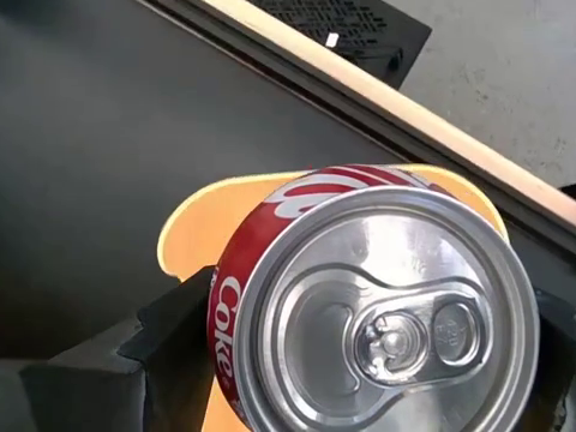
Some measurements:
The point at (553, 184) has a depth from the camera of 1.11m.
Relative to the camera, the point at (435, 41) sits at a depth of 1.15m.
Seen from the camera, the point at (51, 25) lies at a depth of 0.33m.
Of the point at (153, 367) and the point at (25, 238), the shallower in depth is the point at (153, 367).
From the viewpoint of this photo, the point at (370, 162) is 0.32m away.
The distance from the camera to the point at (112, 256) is 0.33m.
